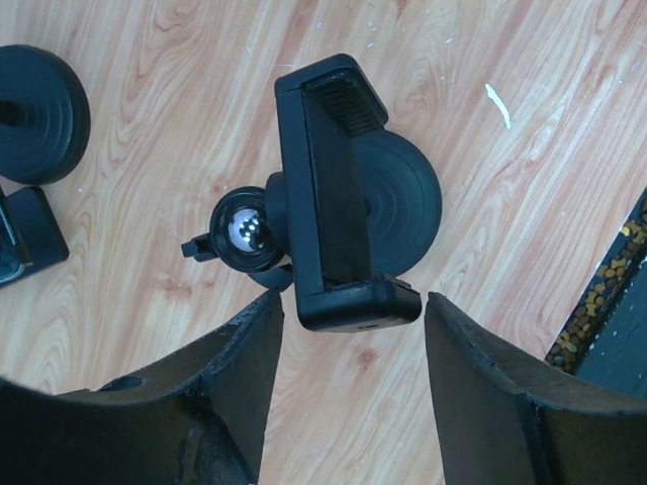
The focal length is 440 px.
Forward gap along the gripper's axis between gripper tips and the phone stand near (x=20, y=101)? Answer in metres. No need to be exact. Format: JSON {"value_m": 0.23}
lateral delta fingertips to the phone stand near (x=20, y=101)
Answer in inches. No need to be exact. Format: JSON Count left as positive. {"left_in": 11}
